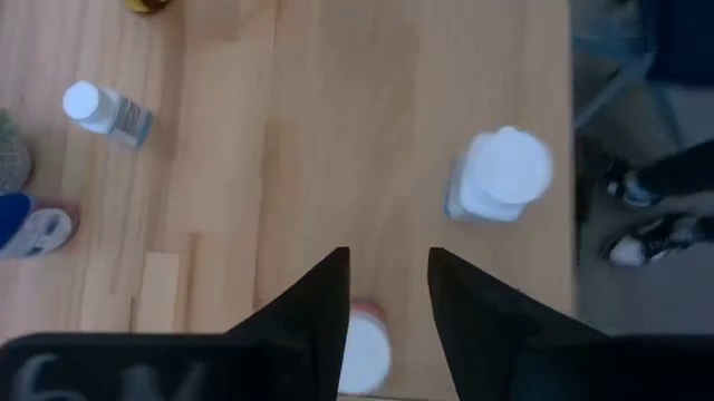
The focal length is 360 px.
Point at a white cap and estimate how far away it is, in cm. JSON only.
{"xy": [83, 96], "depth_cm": 36.4}
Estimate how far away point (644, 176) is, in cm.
109.7
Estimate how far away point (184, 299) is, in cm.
41.9
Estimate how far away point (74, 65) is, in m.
0.460
